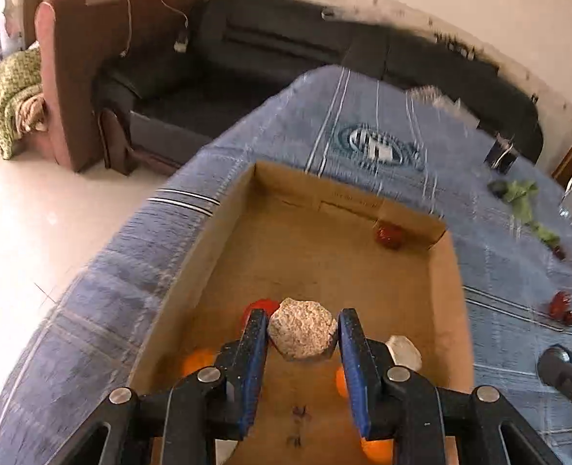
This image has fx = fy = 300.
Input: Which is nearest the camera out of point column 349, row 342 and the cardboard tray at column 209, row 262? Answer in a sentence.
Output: Of point column 349, row 342 and the cardboard tray at column 209, row 262, nearest the camera position is point column 349, row 342.
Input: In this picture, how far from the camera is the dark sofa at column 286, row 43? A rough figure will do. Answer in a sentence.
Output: In camera coordinates, the dark sofa at column 286, row 43 has a depth of 118 cm.
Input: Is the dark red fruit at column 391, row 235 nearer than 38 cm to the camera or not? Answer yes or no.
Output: Yes.
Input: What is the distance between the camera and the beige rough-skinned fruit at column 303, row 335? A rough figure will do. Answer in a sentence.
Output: From the lens, the beige rough-skinned fruit at column 303, row 335 is about 11 cm away.
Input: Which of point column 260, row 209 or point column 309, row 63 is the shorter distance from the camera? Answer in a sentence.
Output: Between point column 309, row 63 and point column 260, row 209, the nearer to the camera turns out to be point column 260, row 209.
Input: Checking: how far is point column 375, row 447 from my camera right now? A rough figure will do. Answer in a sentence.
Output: The picture puts point column 375, row 447 at a depth of 13 cm.
